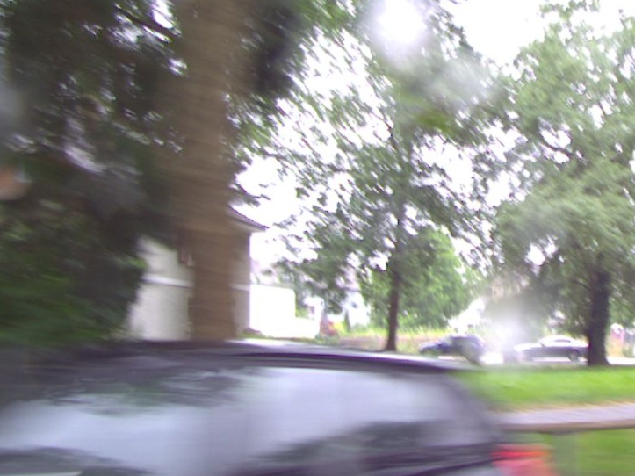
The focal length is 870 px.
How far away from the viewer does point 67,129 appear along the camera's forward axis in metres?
13.9

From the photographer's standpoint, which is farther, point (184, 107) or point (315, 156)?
point (315, 156)

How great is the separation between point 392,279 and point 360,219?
3.13 m

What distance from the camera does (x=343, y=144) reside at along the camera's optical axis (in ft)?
131

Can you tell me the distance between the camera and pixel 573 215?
27187mm

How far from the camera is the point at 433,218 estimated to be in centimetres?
4022

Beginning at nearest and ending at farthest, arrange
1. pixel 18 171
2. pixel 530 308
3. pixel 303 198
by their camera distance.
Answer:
1. pixel 18 171
2. pixel 530 308
3. pixel 303 198

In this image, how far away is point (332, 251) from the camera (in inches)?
1524

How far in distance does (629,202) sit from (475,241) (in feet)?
35.2

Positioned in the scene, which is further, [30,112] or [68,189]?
[30,112]

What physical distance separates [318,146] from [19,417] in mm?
45698

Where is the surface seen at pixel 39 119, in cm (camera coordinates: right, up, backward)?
(-369, 153, -1299)

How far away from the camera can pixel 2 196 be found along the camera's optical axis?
51.2ft

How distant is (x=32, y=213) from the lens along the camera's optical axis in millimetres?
15005

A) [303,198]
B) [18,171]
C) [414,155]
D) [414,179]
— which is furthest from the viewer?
[303,198]

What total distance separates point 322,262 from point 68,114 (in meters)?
25.3

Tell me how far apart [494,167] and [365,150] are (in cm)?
681

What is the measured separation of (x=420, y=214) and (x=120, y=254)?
11674 mm

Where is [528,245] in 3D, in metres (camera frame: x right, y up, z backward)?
(7.40, -0.20, -30.09)

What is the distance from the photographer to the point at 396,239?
3862cm

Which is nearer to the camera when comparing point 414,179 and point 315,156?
point 414,179

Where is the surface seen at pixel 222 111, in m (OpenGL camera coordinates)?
(-0.64, 0.86, -6.57)

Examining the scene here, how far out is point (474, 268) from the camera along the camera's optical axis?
3922 centimetres
